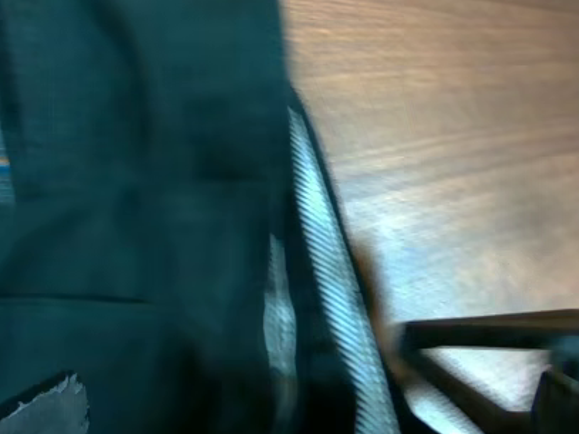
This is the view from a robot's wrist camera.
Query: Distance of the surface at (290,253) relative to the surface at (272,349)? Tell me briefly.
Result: Close to 1.7 in.
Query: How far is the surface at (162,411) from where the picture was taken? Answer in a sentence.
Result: The surface at (162,411) sits about 6.9 in away.
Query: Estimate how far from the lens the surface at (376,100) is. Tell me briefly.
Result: Looks like 10.1 in.
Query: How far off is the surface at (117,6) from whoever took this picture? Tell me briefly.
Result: Estimated at 7.9 in.
